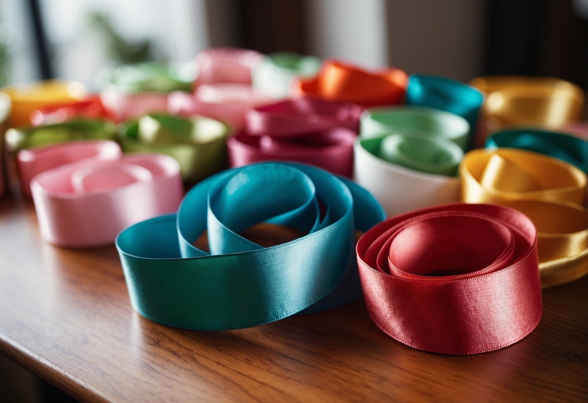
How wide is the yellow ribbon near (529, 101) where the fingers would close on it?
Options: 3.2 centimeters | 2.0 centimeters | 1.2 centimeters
3.2 centimeters
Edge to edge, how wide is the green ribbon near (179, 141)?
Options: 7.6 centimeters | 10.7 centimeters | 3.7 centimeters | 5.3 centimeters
3.7 centimeters
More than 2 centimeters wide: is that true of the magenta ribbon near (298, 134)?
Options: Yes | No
Yes
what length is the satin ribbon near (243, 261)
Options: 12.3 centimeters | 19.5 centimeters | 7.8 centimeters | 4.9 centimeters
12.3 centimeters
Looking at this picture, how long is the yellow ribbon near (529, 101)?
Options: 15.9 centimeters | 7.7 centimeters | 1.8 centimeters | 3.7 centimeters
7.7 centimeters
